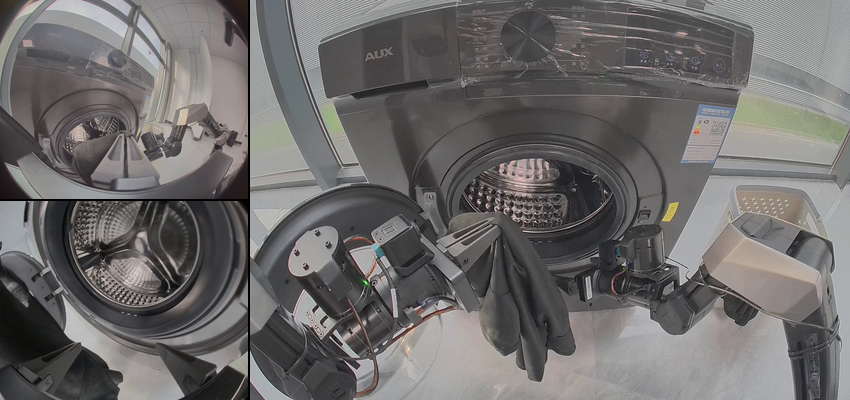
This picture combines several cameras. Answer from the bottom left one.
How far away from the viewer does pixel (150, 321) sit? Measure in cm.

14.6 cm.

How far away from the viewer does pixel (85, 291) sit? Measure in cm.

23.9 cm.

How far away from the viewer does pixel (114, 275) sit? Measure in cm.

45.5 cm.

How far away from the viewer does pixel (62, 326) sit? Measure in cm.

25.5 cm.

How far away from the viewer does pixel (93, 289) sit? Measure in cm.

25.7 cm.

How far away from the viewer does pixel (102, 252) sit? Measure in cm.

40.4 cm.

